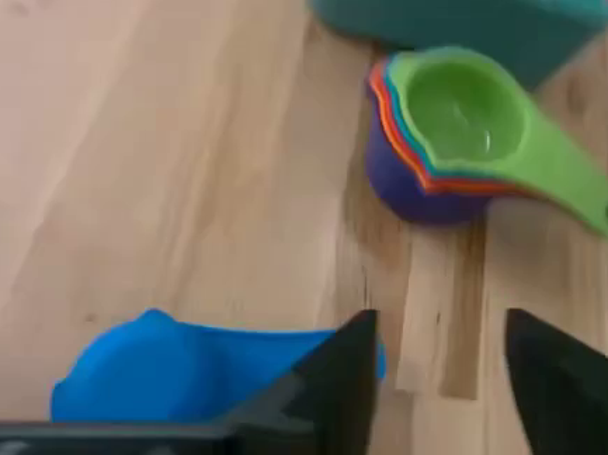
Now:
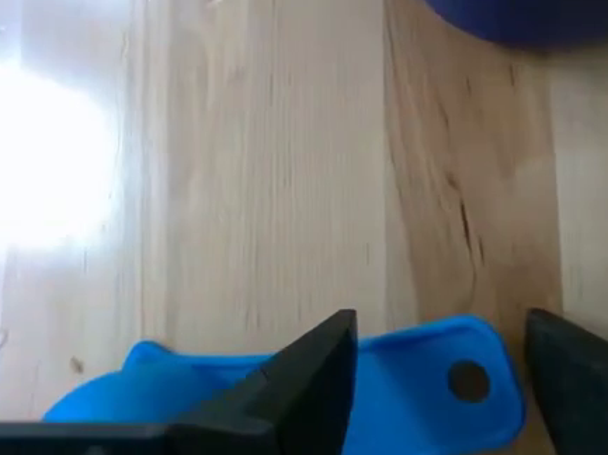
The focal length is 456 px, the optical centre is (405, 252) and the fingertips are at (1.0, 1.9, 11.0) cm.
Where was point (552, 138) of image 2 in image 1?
[411, 262]
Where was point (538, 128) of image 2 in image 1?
[405, 256]
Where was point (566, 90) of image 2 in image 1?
[419, 243]
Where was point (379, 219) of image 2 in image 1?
[323, 277]
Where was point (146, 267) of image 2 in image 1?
[167, 263]
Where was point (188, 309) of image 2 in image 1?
[192, 295]
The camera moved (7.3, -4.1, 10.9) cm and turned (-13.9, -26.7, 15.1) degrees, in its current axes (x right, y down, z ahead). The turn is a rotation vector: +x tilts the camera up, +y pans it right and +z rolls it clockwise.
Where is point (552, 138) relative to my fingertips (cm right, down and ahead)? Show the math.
Match in image 1: (411, 262)
Lens distortion: small
With the camera's turn undone = (411, 262) rotated by (13.9, 26.7, -15.1) degrees = (630, 109)
Shift in x = 630 - 552 = 78 px
Pixels from centre = 630 - 405 = 225 px
Depth = (focal length * move right - pixels from centre * move ahead) / shift = (456 * 7.3 - 225 * 10.9) / 78 = (3328.8 - 2452.5) / 78 = 876.3 / 78 = 11.2 cm
Right of the camera = (x - centre x) * depth / focal length = (552 - 405) * 11.2 / 456 = 3.6 cm
Down from the camera = (y - centre y) * depth / focal length = (138 - 252) * 11.2 / 456 = -2.8 cm
From the fingertips = (right, down, depth) - fingertips = (3.6, -2.8, 11.2) - (1.0, 1.9, 11.0) = (2.6, -4.7, 0.2) cm
Between the fingers? no
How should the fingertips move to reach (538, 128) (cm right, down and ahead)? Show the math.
Match in image 1: (405, 256)
Lens distortion: small
With the camera's turn undone = (405, 256) rotated by (13.9, 26.7, -15.1) degrees = (621, 105)
Shift in x = 621 - 538 = 83 px
Pixels from centre = 621 - 405 = 216 px
Depth = (focal length * move right - pixels from centre * move ahead) / shift = (456 * 7.3 - 216 * 10.9) / 83 = (3328.8 - 2354.4) / 83 = 974.4 / 83 = 11.7 cm
Right of the camera = (x - centre x) * depth / focal length = (538 - 405) * 11.7 / 456 = 3.4 cm
Down from the camera = (y - centre y) * depth / focal length = (128 - 252) * 11.7 / 456 = -3.2 cm
From the fingertips = (right, down, depth) - fingertips = (3.4, -3.2, 11.7) - (1.0, 1.9, 11.0) = (2.4, -5.1, 0.7) cm
Between the fingers? no
